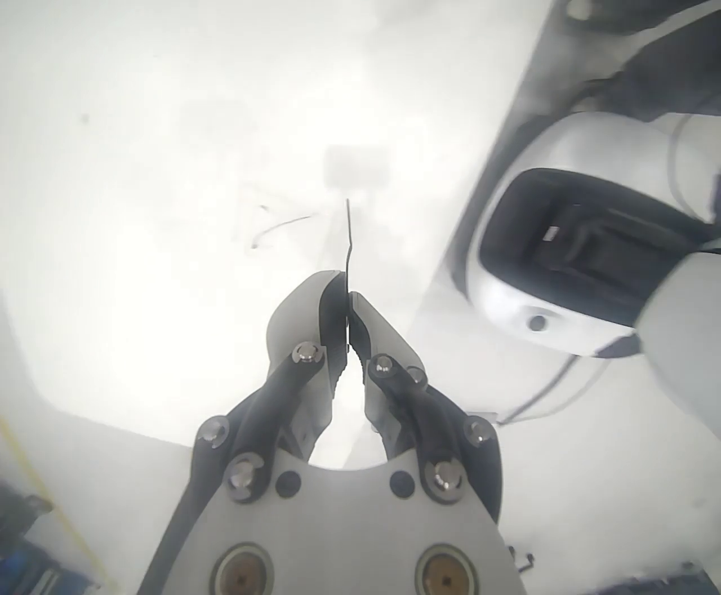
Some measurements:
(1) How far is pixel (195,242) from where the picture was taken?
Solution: 319 millimeters
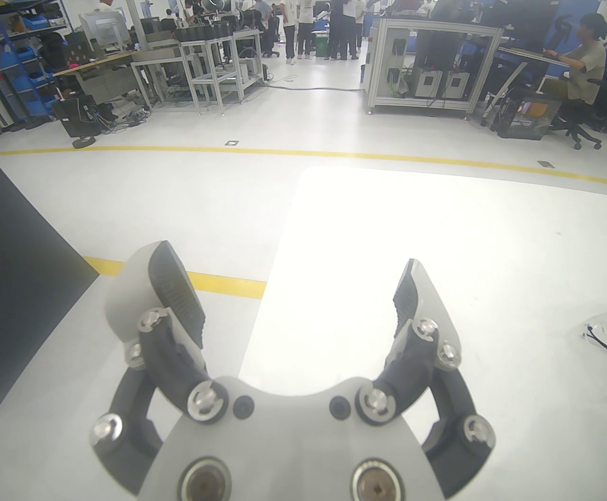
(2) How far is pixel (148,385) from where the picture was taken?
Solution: 75 millimeters
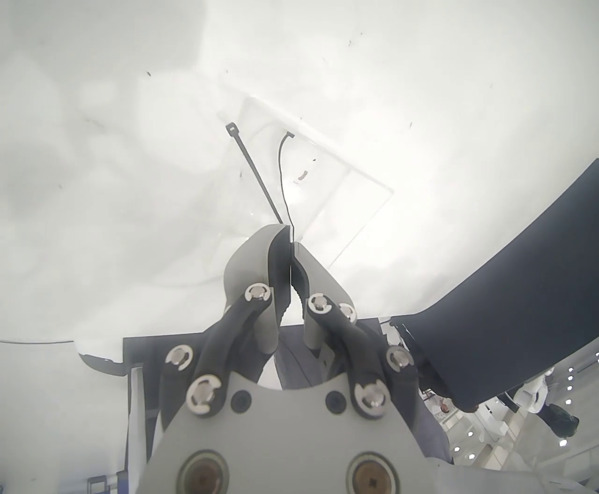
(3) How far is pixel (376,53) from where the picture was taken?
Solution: 121 millimeters
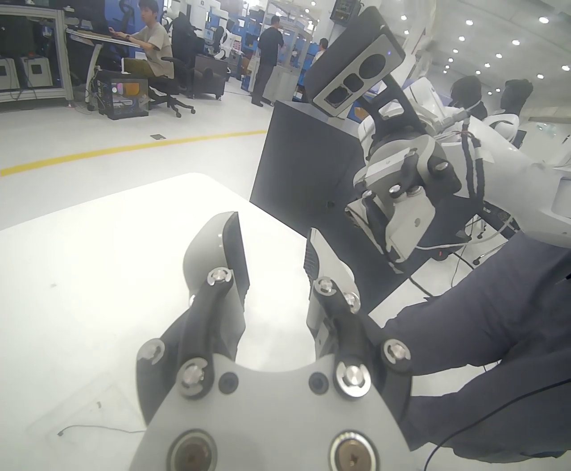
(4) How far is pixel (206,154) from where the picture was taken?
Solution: 2348 millimeters
